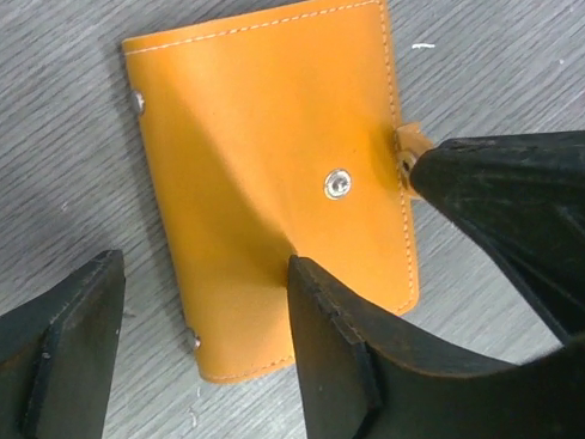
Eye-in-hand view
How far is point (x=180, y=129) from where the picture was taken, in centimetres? 13.1 centimetres.
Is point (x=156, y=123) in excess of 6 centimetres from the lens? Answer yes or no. Yes.
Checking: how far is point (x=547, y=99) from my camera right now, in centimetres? 21.9 centimetres.
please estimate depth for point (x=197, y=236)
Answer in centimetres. 14.3 centimetres.
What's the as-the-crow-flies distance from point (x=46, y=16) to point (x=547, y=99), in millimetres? 189 millimetres.
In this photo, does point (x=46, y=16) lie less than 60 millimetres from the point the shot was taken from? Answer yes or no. No.
